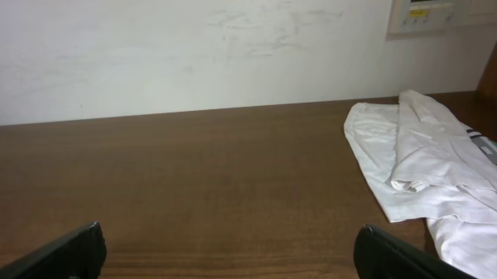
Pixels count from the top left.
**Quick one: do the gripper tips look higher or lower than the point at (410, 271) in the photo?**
higher

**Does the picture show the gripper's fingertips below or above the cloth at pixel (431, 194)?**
below

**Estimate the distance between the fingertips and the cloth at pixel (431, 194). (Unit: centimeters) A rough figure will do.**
34 centimeters

